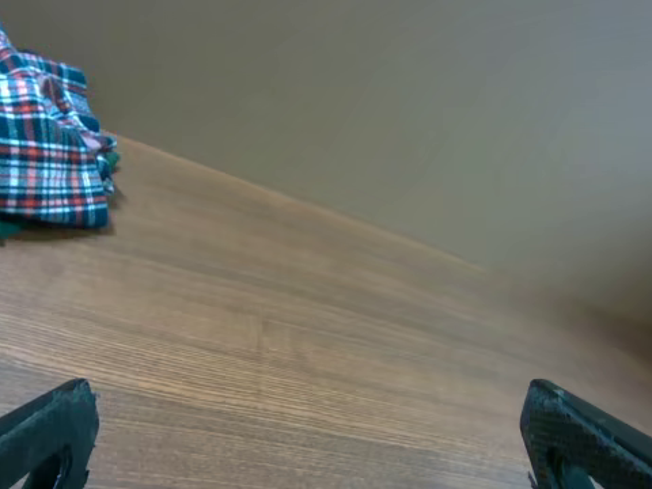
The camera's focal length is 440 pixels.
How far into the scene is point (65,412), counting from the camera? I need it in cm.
roughly 8.2 cm
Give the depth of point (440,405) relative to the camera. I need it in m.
roughly 0.399 m
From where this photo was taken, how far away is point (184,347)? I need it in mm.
roughly 323 mm
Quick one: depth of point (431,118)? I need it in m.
roughly 0.595 m
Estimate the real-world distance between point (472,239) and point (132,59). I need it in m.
roughly 0.546 m
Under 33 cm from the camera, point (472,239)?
no
